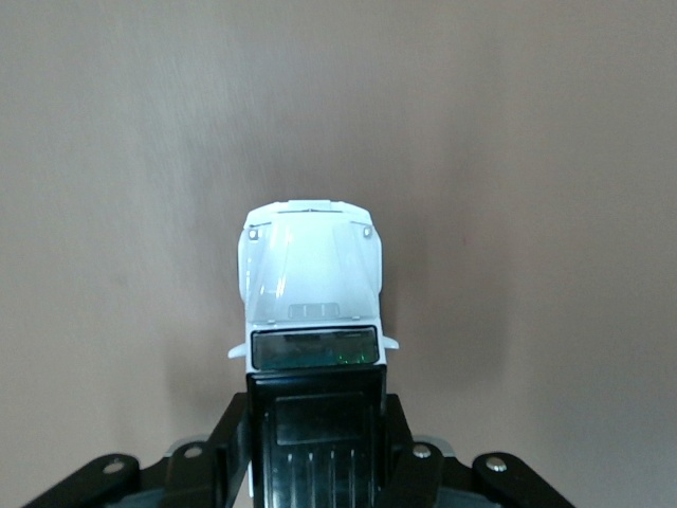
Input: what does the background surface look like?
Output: it's a plain, smooth greyish-beige surface with some soft shadows and reflections.
Input: Determine the distance from pixel [499, 300] to the jeep at [311, 275].
Output: The real-world distance between pixel [499, 300] and the jeep at [311, 275] is approximately 84 mm.
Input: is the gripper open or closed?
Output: it's closed around something between its fingers.
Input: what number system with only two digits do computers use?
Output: binary
Input: Estimate the distance between the camera and the jeep at [311, 275].
Output: From the lens, the jeep at [311, 275] is about 140 mm away.
Input: Does pixel [499, 300] lie beyond 270 mm of the camera?
Output: No
Input: So how far away from us is pixel [74, 262] in this picture?
Output: In camera coordinates, pixel [74, 262] has a depth of 151 mm.
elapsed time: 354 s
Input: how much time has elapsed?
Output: 354 seconds
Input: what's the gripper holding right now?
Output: a white and black toy car
